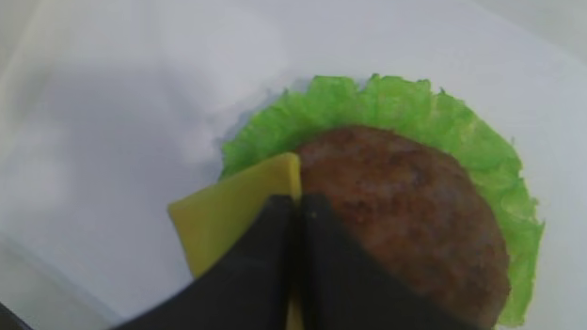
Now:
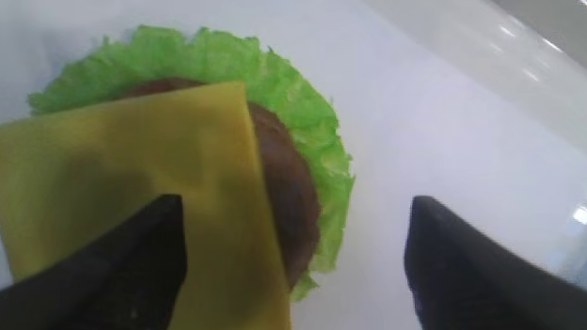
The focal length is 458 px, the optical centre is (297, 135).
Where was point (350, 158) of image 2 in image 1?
[536, 202]
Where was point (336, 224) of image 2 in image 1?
[523, 274]
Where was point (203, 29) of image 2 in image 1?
[374, 75]
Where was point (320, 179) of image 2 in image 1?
[503, 224]
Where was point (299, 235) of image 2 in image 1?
[488, 286]
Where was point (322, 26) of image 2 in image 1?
[492, 62]
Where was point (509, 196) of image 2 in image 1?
out of view
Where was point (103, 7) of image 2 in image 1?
[276, 60]
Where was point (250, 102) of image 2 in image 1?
[429, 147]
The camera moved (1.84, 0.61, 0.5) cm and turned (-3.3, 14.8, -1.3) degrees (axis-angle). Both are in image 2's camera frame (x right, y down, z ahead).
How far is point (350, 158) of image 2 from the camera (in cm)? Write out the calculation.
Same point in image 1: (536, 202)
Lens distortion: small
With the camera's turn undone = (536, 202) rotated by (3.3, -14.8, 1.3) degrees = (399, 174)
Disparity in x = 399 - 350 = 49 px
Pixels from centre = 399 - 297 = 102 px
Depth = (focal length * move right - pixels from centre * move ahead) / disparity = (458 * 1.84 - 102 * 0.5) / 49 = (842.72 - 51) / 49 = 791.72 / 49 = 16.2 cm
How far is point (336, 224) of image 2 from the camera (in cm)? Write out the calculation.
Same point in image 1: (523, 274)
Lens distortion: small
With the camera's turn undone = (523, 274) rotated by (3.3, -14.8, 1.3) degrees = (385, 239)
Disparity in x = 385 - 336 = 49 px
Pixels from centre = 385 - 297 = 88 px
Depth = (focal length * move right - pixels from centre * move ahead) / disparity = (458 * 1.84 - 88 * 0.5) / 49 = (842.72 - 44) / 49 = 798.72 / 49 = 16.3 cm
